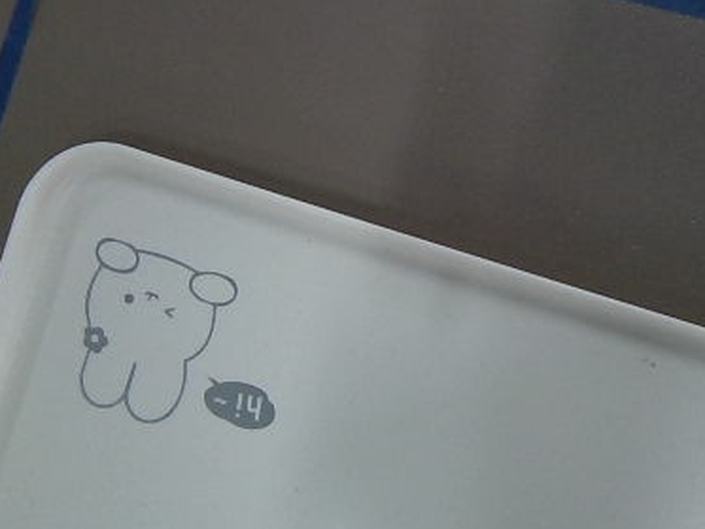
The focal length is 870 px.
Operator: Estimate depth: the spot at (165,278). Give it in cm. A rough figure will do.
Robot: 35
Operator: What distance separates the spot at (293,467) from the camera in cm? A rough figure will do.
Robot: 33
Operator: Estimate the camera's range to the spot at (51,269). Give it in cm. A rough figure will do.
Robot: 36
